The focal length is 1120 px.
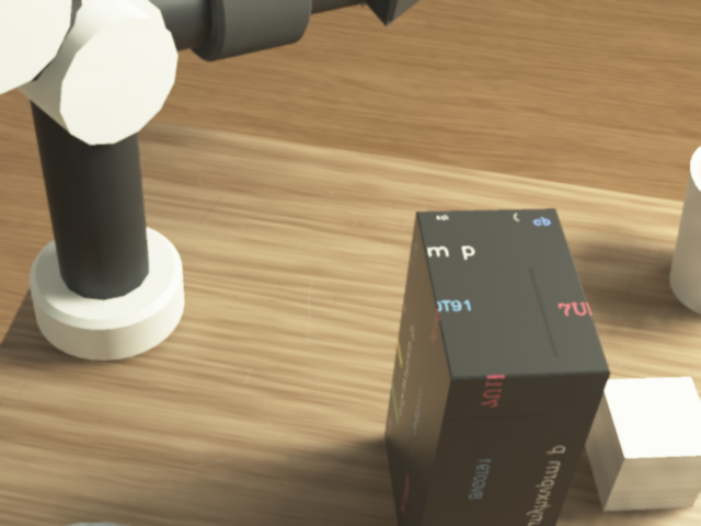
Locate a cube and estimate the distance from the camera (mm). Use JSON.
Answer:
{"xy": [646, 444], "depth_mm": 570}

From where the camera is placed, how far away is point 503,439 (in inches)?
18.50

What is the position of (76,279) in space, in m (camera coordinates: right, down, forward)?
(-0.154, 0.009, 0.627)

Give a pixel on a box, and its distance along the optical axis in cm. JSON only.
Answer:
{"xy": [491, 372], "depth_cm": 44.0}

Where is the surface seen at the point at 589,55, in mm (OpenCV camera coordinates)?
(430, -373, 2016)

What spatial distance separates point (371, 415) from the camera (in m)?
0.633

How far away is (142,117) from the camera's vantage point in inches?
21.67

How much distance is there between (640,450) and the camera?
0.567m

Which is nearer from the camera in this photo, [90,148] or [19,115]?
[90,148]

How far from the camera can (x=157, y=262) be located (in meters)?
0.658

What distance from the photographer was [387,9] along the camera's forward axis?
676 millimetres

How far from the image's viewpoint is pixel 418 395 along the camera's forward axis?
20.03 inches

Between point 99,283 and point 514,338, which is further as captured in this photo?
point 99,283

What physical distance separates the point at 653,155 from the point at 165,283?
1.338m

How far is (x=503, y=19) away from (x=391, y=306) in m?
1.491

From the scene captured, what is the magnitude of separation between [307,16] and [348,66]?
1.308 m

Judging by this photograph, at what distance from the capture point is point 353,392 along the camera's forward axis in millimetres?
644

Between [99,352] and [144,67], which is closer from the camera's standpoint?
[144,67]

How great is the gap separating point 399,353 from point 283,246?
18.4cm
